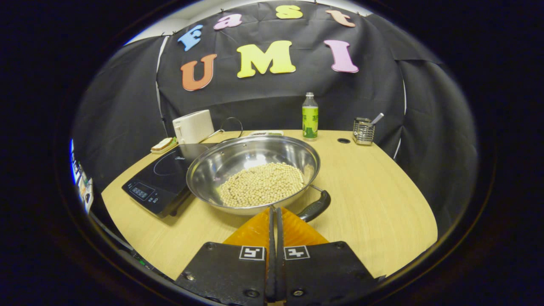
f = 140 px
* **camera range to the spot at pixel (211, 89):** 29 inches.
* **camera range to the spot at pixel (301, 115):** 30 inches.
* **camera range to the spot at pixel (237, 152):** 14 inches.
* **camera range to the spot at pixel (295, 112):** 30 inches.
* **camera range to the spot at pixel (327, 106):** 27 inches.
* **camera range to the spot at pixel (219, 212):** 9 inches.
